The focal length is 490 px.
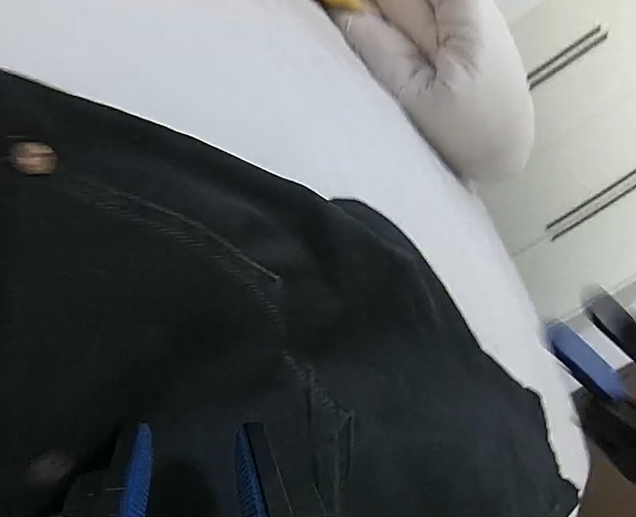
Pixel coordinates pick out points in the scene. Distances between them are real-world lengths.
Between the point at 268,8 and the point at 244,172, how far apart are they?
23.72 inches

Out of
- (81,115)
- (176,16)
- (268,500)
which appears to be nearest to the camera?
(268,500)

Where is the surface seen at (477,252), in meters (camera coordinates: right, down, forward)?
(0.340, -0.019, 0.993)

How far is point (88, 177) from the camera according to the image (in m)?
0.146

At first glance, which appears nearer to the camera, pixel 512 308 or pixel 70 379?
pixel 70 379

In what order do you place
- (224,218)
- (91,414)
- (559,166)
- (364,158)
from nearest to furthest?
1. (91,414)
2. (224,218)
3. (364,158)
4. (559,166)

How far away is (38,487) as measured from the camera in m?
0.091

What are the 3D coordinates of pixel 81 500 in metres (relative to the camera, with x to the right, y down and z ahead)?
(-0.044, 0.047, 0.077)

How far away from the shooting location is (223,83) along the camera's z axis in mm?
368

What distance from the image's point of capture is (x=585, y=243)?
2154 millimetres

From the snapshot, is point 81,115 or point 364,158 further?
point 364,158

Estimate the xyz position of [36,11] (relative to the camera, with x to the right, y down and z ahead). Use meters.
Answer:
(-0.152, -0.153, 0.226)

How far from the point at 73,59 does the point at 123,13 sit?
0.353 feet

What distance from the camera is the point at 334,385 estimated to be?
0.673 feet

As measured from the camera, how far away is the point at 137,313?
141mm

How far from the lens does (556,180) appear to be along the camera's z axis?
227.9 cm

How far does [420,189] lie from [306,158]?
0.429m

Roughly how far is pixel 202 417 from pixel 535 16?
10.172ft

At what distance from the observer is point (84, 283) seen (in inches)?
5.10

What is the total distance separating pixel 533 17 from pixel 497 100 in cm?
191.3

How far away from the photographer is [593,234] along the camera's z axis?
2.141 meters

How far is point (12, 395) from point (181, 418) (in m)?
0.054

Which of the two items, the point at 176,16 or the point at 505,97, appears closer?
the point at 176,16
